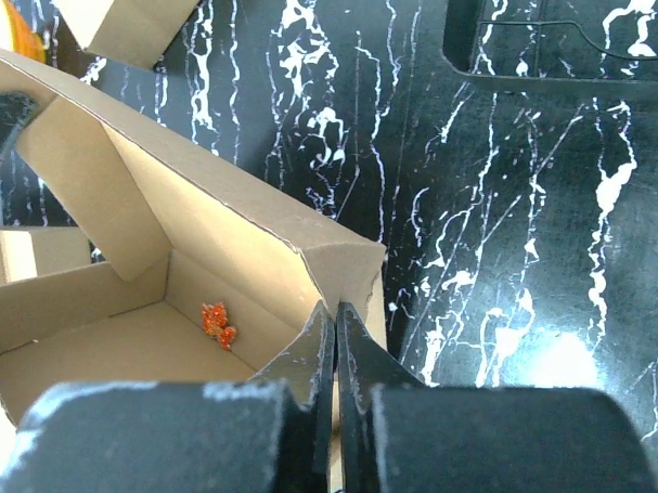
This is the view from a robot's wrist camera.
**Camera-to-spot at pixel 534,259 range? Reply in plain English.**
Around 253 mm.

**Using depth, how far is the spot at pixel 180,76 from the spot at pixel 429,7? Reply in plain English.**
It comes to 233 mm.

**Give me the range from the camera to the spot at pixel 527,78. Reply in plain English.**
Depth: 182 mm.

